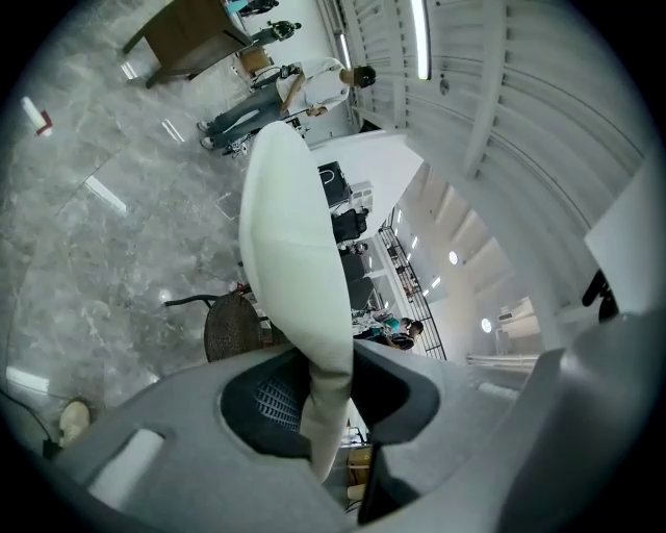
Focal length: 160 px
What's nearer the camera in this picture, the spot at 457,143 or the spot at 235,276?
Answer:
spot at 235,276
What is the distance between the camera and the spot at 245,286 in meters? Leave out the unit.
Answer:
0.70
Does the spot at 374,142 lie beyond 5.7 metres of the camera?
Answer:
no
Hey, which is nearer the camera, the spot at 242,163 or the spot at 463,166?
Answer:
spot at 463,166
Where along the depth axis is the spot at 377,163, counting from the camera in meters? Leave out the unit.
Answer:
3.20
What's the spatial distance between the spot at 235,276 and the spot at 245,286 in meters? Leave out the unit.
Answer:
0.70
